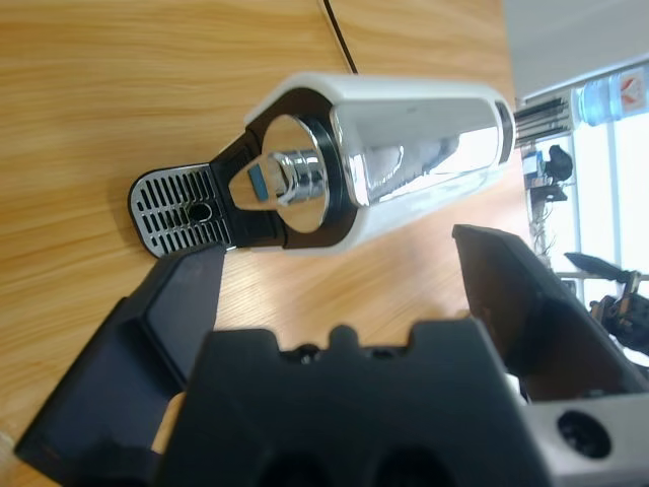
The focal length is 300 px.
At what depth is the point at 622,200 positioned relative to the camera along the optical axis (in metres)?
1.759

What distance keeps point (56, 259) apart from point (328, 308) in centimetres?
28.1

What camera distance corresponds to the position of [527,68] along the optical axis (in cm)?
163.2

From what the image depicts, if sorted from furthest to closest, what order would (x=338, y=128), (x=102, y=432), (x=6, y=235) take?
1. (x=6, y=235)
2. (x=338, y=128)
3. (x=102, y=432)

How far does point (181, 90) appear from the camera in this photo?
0.936 feet

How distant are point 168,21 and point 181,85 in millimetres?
58

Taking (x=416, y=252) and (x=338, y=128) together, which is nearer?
(x=338, y=128)

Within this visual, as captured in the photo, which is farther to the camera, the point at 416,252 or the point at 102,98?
the point at 416,252

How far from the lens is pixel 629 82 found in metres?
1.397

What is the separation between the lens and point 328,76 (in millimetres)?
155

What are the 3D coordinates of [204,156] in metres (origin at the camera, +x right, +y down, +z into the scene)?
(-0.127, -0.106, 0.301)

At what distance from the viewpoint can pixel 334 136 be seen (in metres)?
0.154

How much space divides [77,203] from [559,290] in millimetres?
312

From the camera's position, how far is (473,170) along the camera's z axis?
8.72 inches

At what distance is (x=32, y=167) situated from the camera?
220 millimetres

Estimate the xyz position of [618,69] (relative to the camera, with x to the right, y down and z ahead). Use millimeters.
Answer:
(1412, -953, 1415)

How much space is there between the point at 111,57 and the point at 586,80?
2134 mm

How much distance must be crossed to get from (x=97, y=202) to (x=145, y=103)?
9.8cm

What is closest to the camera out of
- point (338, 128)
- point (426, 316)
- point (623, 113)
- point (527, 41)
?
point (338, 128)

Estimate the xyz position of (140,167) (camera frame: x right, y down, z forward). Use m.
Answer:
(-0.169, -0.084, 0.266)

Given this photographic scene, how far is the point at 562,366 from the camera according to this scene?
7.2 cm

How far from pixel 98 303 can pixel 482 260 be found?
28.8cm

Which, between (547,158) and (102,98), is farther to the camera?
(547,158)
